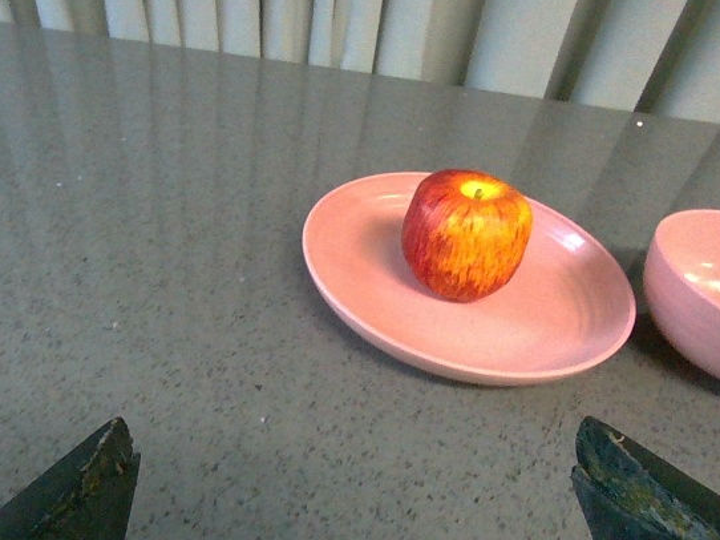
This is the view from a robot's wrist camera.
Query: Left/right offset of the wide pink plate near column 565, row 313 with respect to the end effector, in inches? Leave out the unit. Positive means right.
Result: +6.0
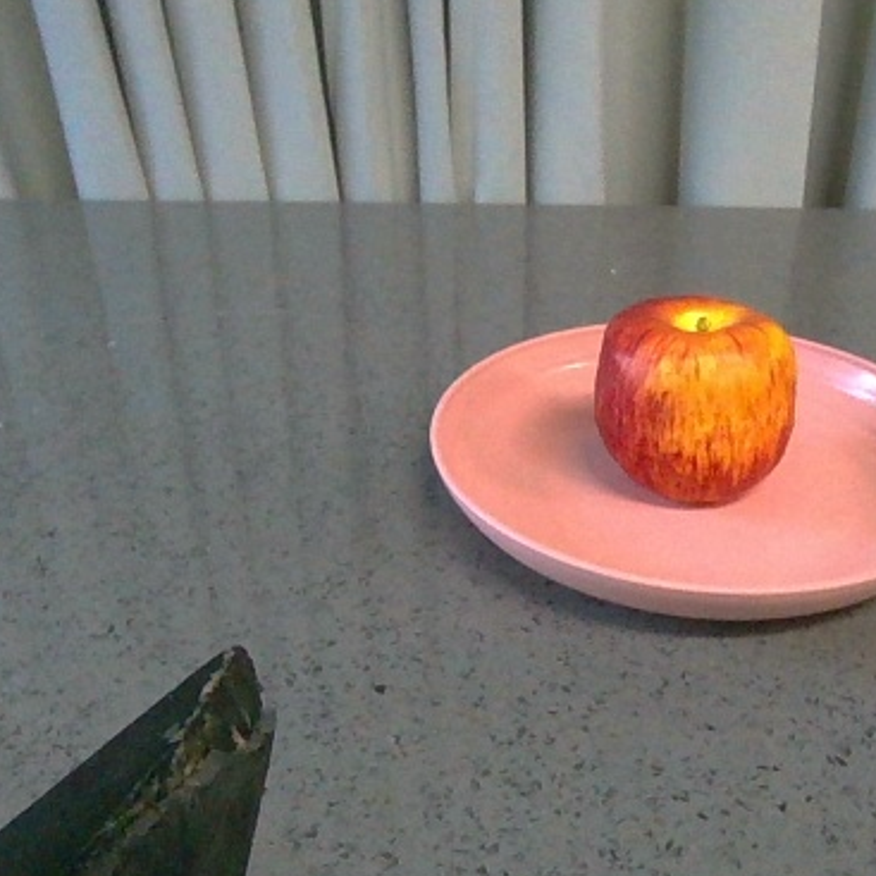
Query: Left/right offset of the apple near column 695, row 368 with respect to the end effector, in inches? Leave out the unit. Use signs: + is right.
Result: +1.4
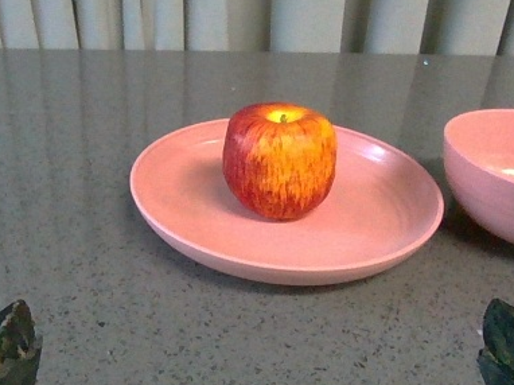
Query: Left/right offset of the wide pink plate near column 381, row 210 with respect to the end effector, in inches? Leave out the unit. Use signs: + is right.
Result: +4.3
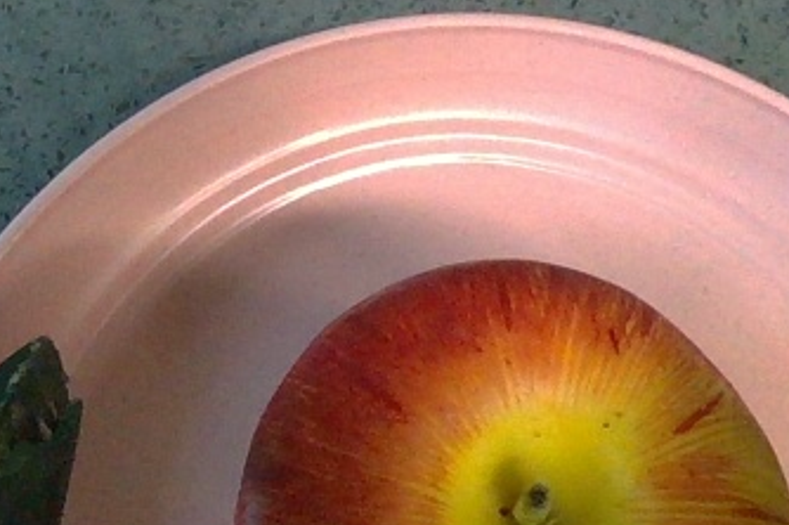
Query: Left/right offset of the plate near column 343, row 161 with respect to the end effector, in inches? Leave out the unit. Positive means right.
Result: -0.5
